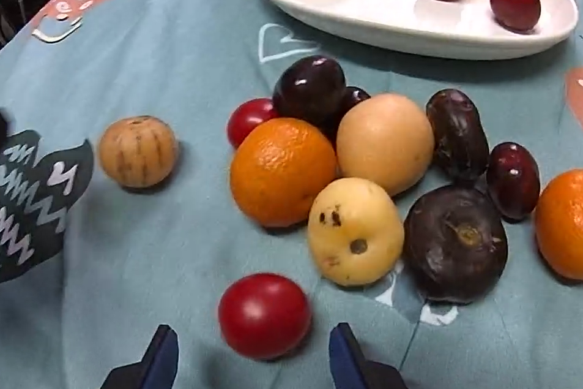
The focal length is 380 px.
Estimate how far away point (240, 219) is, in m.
0.170
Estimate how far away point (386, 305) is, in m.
0.138
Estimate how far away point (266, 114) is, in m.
0.165
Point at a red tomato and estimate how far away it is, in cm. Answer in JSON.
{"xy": [264, 312], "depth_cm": 12.4}
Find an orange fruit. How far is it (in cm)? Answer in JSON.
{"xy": [284, 162], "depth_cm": 13.6}
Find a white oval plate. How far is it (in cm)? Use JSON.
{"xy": [383, 10], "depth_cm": 21.7}
